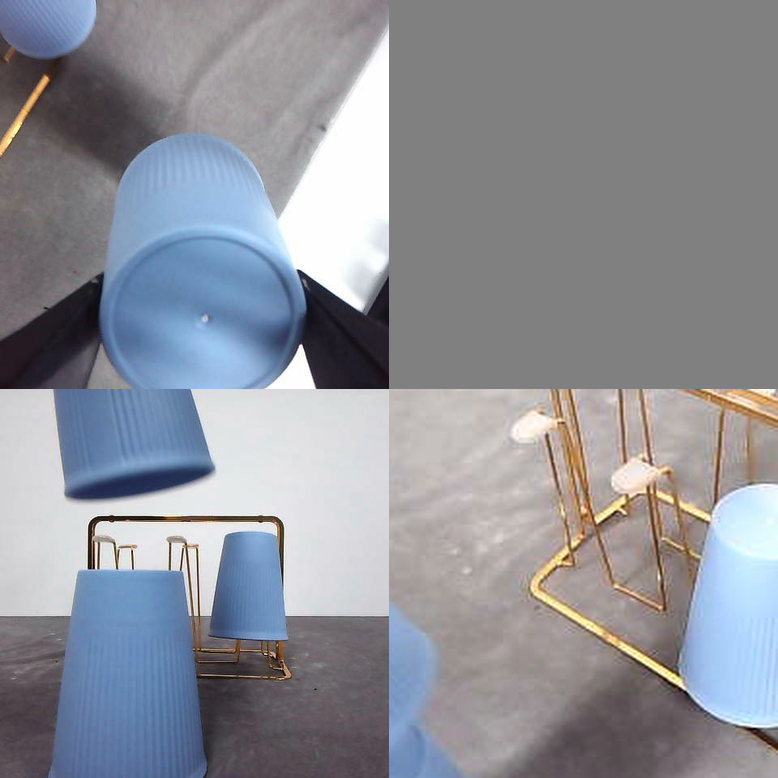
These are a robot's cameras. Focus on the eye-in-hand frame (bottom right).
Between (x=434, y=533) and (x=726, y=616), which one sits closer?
(x=726, y=616)

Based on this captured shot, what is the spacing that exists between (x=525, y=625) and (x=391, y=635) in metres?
0.27

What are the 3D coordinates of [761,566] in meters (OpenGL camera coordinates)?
(0.081, 0.008, -0.395)

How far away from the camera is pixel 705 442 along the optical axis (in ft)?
2.26

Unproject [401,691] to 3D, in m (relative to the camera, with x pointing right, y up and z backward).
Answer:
(-0.067, -0.040, -0.321)

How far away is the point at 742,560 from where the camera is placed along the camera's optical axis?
401mm

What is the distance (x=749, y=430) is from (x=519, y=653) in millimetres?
252

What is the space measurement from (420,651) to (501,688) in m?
0.23

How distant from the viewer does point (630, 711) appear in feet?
1.73

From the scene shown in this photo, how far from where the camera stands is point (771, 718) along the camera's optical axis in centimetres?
43.1

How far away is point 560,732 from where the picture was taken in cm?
52.6

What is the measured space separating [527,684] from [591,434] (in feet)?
0.83

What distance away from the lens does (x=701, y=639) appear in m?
0.44

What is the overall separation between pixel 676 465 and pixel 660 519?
0.06 meters

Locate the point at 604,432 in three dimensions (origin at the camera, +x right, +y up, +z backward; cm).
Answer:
(1.8, 12.5, -72.0)

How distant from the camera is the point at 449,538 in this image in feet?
2.17

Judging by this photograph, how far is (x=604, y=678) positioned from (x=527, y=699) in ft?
0.17

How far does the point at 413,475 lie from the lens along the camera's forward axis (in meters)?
0.72

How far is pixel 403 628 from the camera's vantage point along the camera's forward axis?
12.96 inches

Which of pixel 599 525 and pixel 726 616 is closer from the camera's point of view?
pixel 726 616
